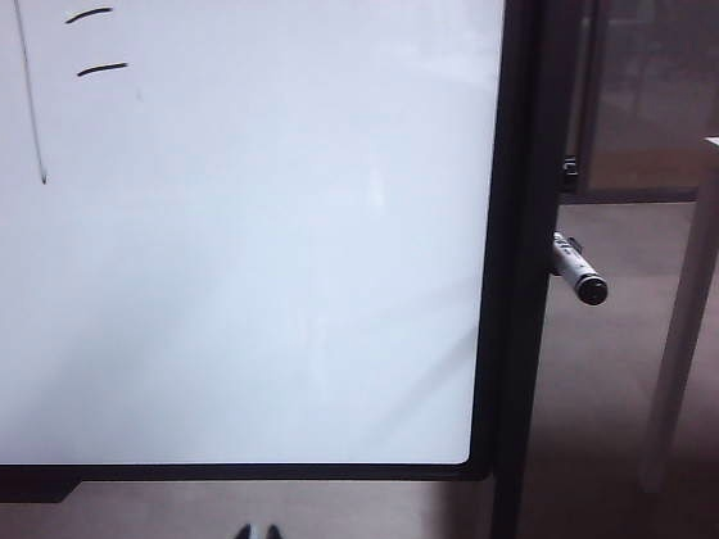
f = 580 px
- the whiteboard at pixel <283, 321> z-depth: 40.3 centimeters
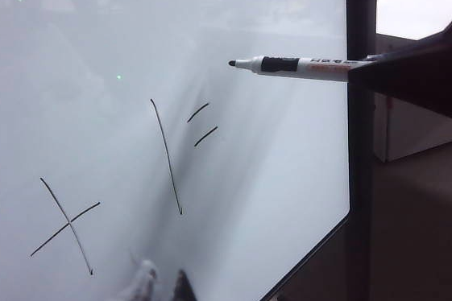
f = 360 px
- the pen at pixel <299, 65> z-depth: 27.1 centimeters
